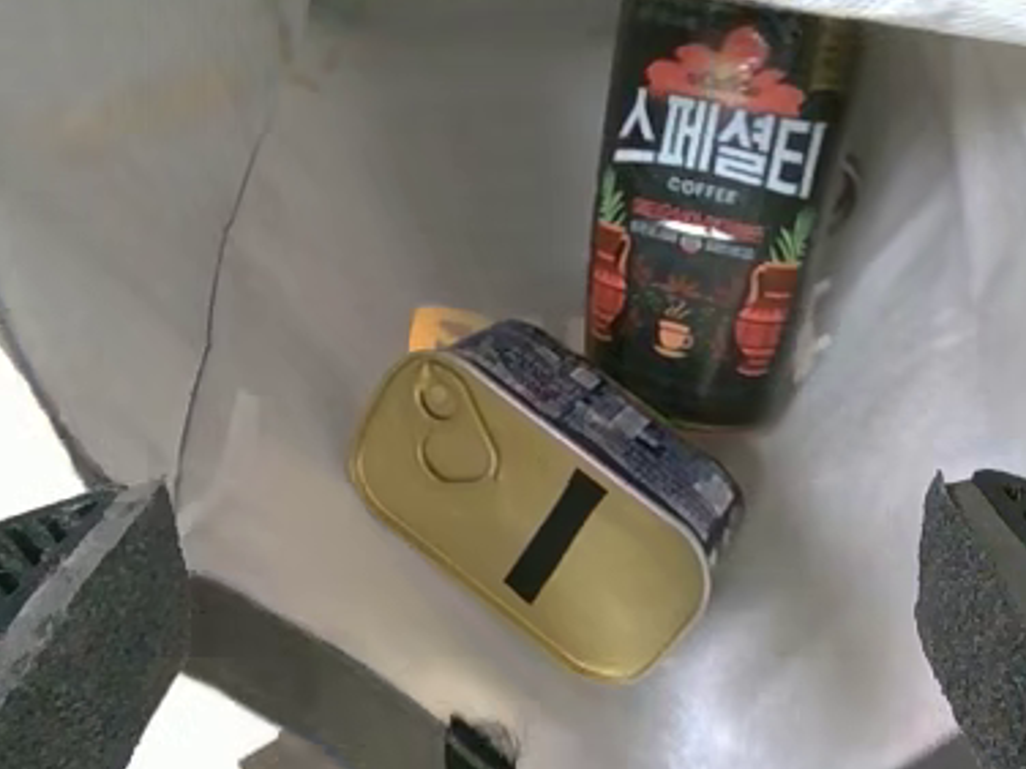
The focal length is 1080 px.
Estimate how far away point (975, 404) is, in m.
0.247
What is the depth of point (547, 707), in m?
0.283
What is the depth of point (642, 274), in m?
0.299
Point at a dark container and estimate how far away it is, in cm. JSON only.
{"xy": [710, 219], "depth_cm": 29.0}
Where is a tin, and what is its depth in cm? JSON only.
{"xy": [533, 508], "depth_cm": 27.9}
